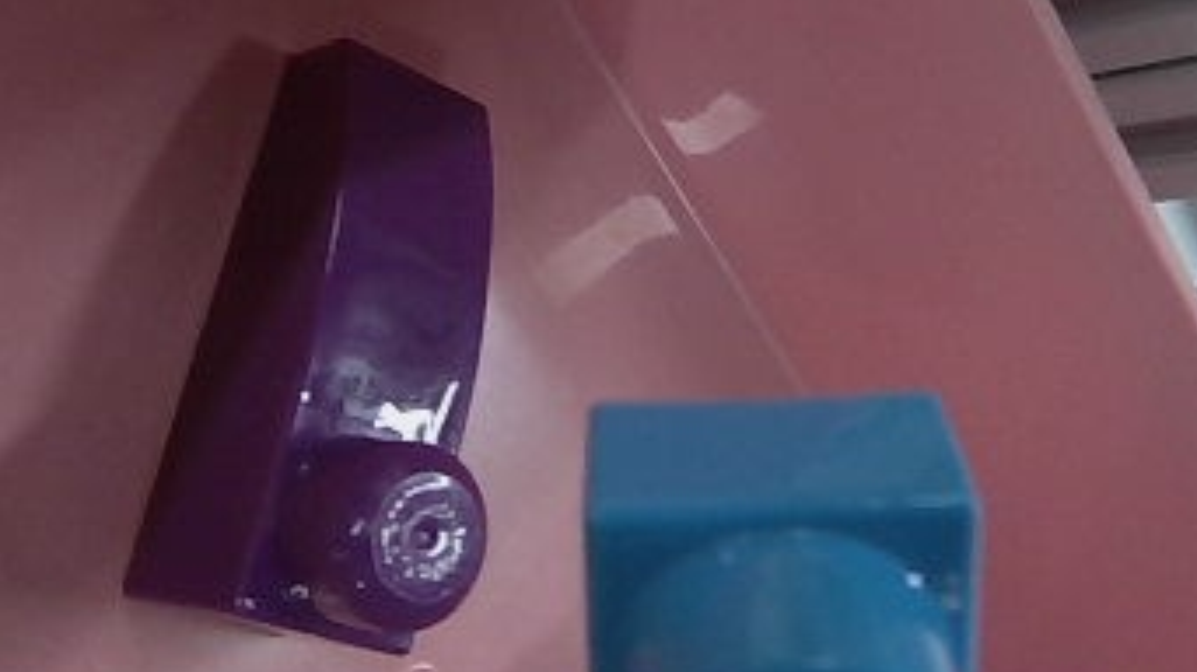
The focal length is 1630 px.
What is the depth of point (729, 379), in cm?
34.7
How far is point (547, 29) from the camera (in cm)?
32.6
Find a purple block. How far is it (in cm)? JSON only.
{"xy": [316, 502], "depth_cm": 22.9}
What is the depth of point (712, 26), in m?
0.311
